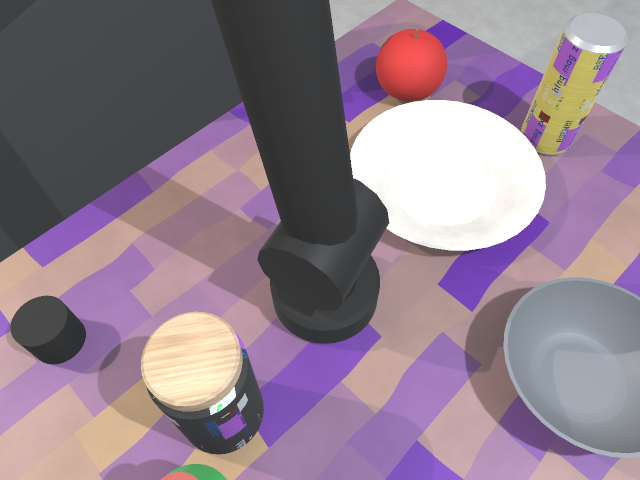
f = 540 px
Could you tell me how long the can near 573,81 is in the real world?
(1) 133 millimeters
(2) 45 millimeters
(3) 77 millimeters

(1) 133 millimeters

For this image, determine the depth of the cylinder near 48,330.
(1) 421 millimeters
(2) 257 millimeters

(1) 421 millimeters

Would the can near 573,81 make it through a 30 millimeters-wide passage?
(1) Yes
(2) No

(2) No

Exceeds 30 millimeters in width: the cylinder near 48,330?
(1) Yes
(2) No

(1) Yes

